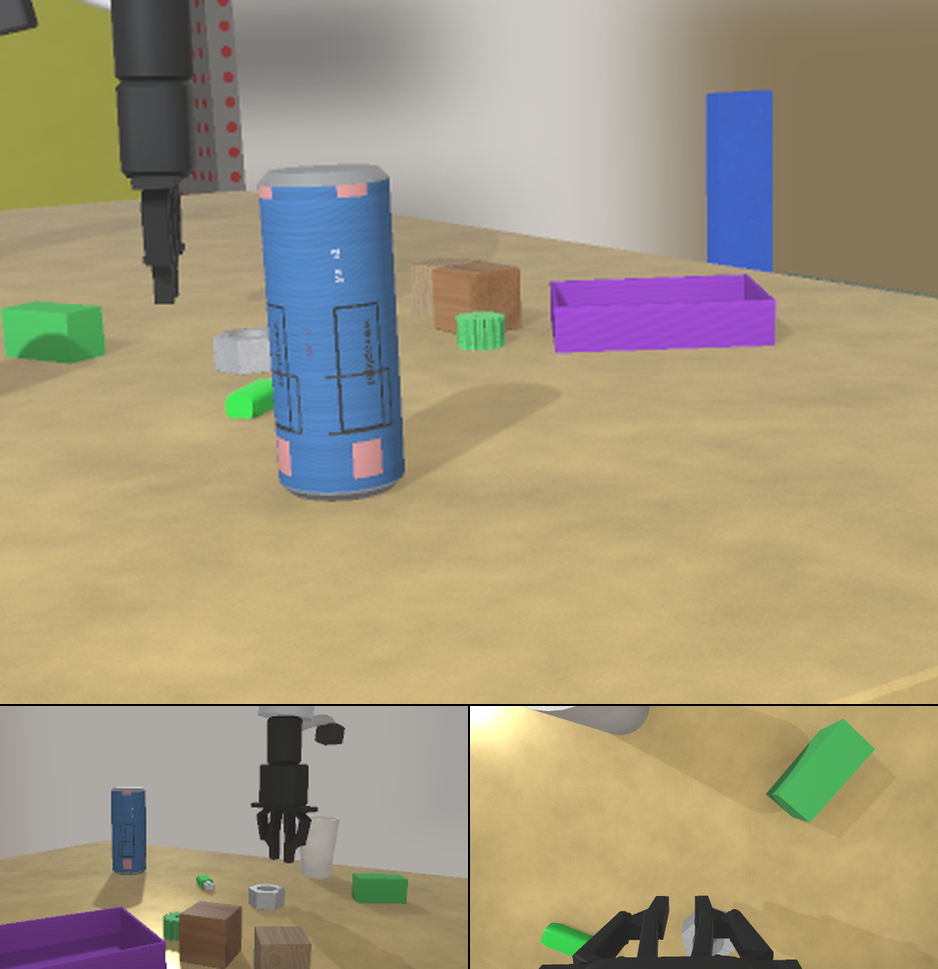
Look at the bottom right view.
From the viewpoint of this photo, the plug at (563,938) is 0.20 m away.
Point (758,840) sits 0.20 m from the camera.
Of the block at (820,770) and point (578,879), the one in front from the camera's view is the block at (820,770).
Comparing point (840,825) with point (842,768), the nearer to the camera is point (842,768).
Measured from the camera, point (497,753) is 0.19 m away.
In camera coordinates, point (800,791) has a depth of 0.17 m.
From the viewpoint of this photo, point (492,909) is 0.21 m away.
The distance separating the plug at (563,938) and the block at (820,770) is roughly 0.23 m.
